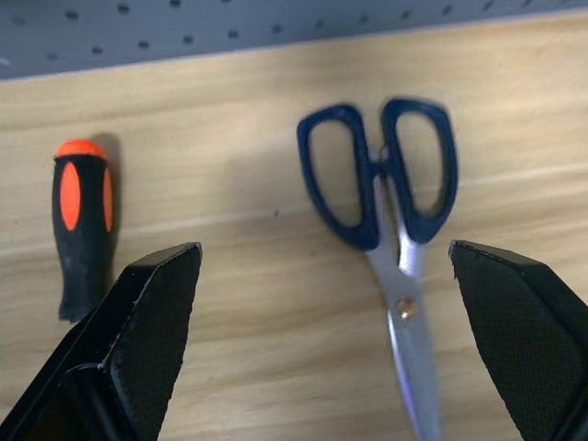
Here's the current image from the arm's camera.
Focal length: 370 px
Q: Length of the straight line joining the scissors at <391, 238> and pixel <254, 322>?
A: 81 mm
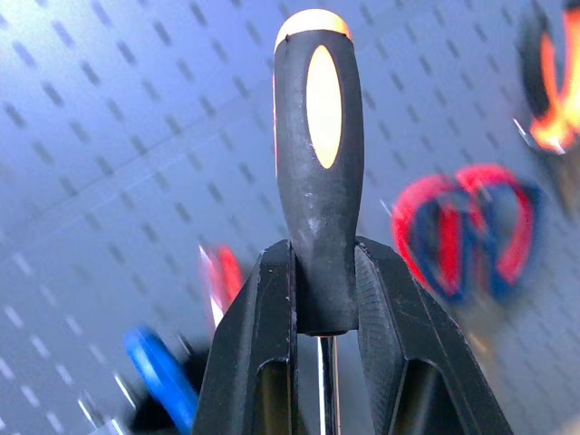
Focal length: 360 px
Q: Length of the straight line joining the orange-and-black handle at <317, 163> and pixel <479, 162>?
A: 250 mm
